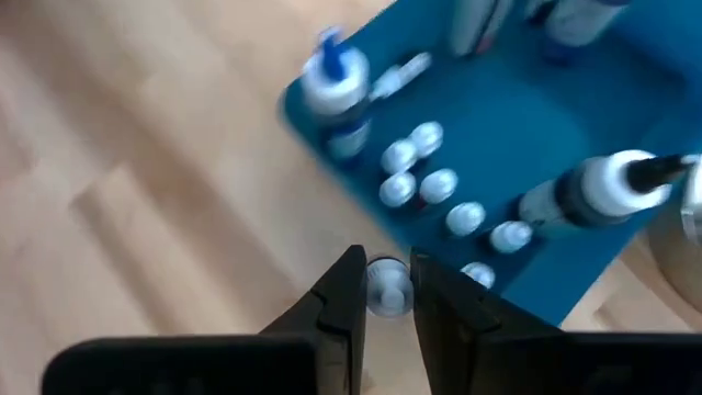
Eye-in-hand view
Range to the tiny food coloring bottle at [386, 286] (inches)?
4 in
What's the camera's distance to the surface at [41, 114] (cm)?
27 cm
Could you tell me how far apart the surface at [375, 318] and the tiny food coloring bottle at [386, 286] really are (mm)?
139 mm
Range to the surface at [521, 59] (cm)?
28 cm
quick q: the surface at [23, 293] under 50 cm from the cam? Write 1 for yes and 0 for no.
1
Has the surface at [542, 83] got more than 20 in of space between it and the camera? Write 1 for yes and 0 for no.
0
